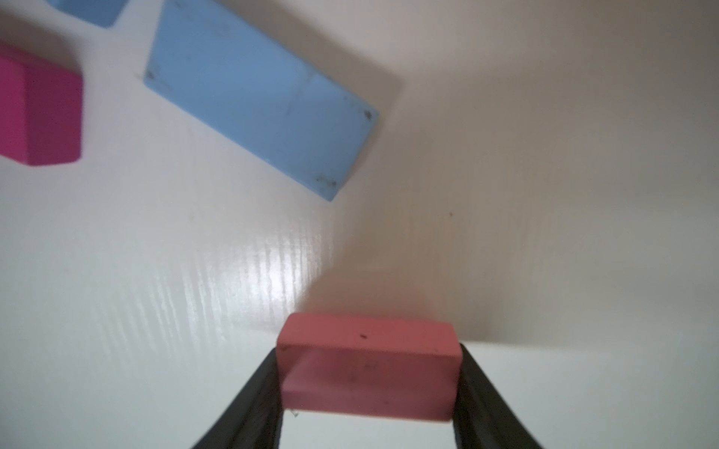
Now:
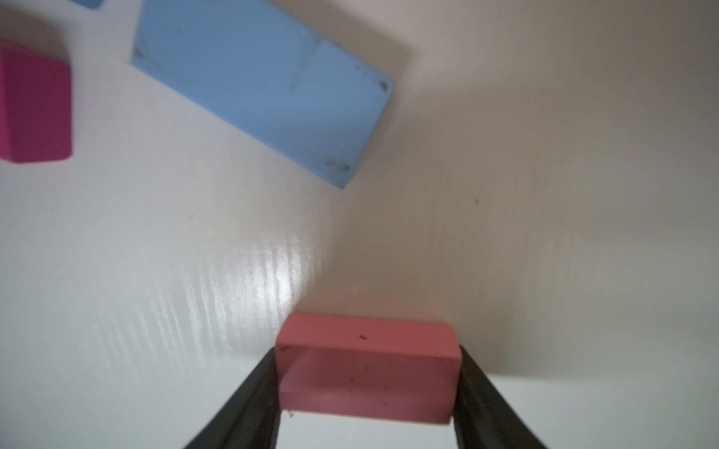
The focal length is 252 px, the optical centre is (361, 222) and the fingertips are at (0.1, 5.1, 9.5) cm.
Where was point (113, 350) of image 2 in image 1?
[114, 339]
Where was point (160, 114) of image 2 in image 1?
[165, 125]
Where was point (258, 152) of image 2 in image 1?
[255, 164]
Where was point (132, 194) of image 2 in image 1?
[137, 196]
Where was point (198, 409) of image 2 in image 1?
[192, 395]
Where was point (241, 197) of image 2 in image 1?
[239, 203]
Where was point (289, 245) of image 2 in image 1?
[282, 247]
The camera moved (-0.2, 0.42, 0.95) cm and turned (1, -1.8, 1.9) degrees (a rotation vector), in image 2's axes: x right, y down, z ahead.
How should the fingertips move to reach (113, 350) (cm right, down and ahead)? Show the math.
Same point in image 1: (114, 339)
Lens distortion: small
Corrected for the turn = (114, 339) rotated by (-1, 1.8, -1.9) degrees = (131, 349)
Disparity in x = 131 − 113 = 18 px
Pixels from centre = 131 − 361 = -230 px
Depth = (focal length × move right − pixels from centre × move ahead) / disparity = (252 × (-0.2) − (-230) × 0.95) / 18 = (-50.4 − (-218.5)) / 18 = 168.1 / 18 = 9.3 cm
Right of the camera ≈ -9.2 cm
Down from the camera ≈ 4.4 cm
Offset = (right, down, depth) − fingertips = (-9.2, 4.4, 9.3) − (0.1, 5.1, 9.5) = (-9.3, -0.7, -0.2) cm
Between the fingers? no
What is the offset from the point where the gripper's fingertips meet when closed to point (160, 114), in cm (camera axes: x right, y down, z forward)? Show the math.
Same point in image 1: (165, 125)
Lens distortion: small
Corrected for the turn = (165, 125) rotated by (-1, 1.8, -1.9) degrees = (176, 138)
Disparity in y = 138 − 114 = 24 px
Pixels from centre = 138 − 222 = -84 px
Depth = (focal length × move down − pixels from centre × move ahead) / disparity = (252 × 0.42 − (-84) × 0.95) / 24 = (105.84 − (-79.8)) / 24 = 185.64 / 24 = 7.7 cm
Right of the camera ≈ -6.2 cm
Down from the camera ≈ -3.1 cm
Offset = (right, down, depth) − fingertips = (-6.2, -3.1, 7.7) − (0.1, 5.1, 9.5) = (-6.3, -8.2, -1.8) cm
Between the fingers? no
